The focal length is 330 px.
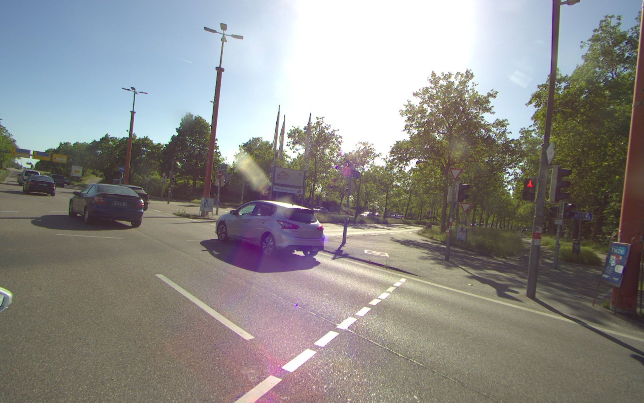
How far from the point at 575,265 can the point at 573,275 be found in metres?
3.96

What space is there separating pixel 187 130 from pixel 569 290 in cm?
5563

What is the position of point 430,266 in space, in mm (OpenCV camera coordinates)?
(3659, 1842, 11300)

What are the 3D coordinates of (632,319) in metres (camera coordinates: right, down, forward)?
(6.52, 2.20, 6.99)

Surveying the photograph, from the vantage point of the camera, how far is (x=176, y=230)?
1278 centimetres

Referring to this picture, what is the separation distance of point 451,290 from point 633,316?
3.75 m

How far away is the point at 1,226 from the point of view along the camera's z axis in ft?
29.0

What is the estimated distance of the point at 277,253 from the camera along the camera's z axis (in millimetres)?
8952

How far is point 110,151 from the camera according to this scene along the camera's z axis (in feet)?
246

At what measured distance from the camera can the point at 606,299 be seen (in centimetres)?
928

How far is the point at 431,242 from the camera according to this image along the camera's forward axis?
24833 mm

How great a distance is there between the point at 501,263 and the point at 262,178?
52.5m

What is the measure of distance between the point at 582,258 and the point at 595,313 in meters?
13.3

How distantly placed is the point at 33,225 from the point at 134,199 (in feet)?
9.98

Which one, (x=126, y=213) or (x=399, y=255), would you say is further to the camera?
(x=399, y=255)

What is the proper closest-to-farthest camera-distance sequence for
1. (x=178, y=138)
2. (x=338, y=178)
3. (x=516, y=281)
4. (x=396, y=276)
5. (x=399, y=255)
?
(x=396, y=276) < (x=516, y=281) < (x=399, y=255) < (x=338, y=178) < (x=178, y=138)

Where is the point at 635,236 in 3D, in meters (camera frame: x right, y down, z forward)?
(6.85, 0.54, 7.27)

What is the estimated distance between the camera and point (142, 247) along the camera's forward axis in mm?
8327

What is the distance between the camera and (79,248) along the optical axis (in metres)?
7.21

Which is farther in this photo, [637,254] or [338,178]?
[338,178]

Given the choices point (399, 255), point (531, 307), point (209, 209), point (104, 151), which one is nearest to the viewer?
point (531, 307)

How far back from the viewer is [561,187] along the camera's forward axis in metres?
7.80
